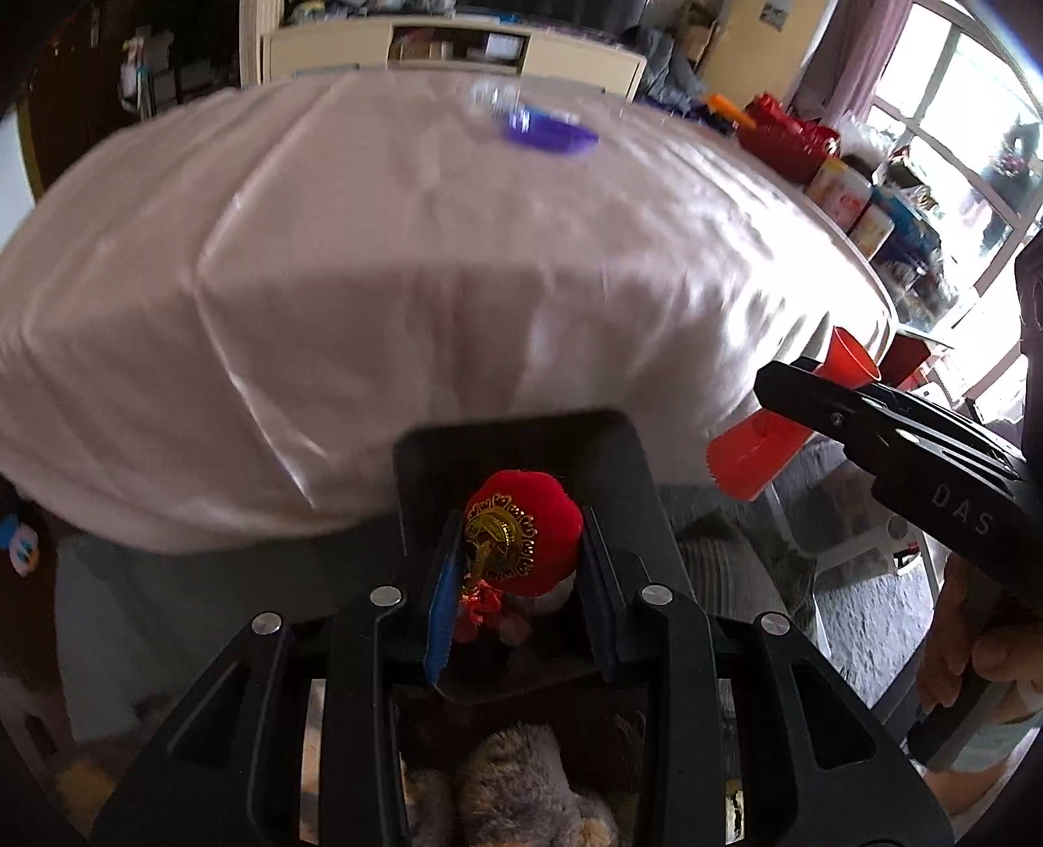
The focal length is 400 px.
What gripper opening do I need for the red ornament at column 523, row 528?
3.1 cm
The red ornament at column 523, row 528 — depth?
10.2 cm
